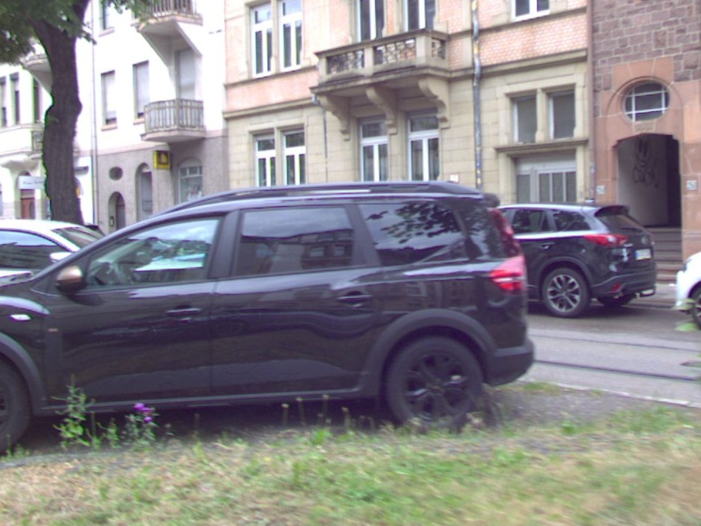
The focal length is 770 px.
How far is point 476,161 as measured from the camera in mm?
17037

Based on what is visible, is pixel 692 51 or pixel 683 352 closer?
pixel 683 352

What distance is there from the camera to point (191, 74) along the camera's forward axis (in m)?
24.6

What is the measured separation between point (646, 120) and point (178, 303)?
39.6 ft

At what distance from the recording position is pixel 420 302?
16.3 ft

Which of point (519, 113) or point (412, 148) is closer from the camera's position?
point (519, 113)

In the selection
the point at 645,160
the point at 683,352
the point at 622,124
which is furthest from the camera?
the point at 645,160

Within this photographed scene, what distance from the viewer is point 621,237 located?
10.7 metres

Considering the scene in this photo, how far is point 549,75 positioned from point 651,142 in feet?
9.85

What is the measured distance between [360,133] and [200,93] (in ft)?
22.3

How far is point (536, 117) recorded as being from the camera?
17.5m

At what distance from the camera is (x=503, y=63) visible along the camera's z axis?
53.6 ft

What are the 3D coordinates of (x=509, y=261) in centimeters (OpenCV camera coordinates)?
(105, -1, 503)

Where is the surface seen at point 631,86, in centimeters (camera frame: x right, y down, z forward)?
(551, -335, 1466)

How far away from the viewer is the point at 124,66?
27.2 m

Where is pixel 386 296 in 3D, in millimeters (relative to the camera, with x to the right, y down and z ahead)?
(234, 203, 4942)

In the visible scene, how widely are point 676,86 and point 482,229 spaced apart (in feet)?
35.1

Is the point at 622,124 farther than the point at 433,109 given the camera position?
No

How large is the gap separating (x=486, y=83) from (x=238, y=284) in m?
13.1

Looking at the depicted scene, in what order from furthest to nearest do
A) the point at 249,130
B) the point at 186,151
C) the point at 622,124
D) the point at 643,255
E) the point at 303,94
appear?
the point at 186,151
the point at 249,130
the point at 303,94
the point at 622,124
the point at 643,255

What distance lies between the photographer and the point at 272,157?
22387mm

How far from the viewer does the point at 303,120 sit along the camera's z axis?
2113 centimetres

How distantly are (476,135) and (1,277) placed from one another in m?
12.7
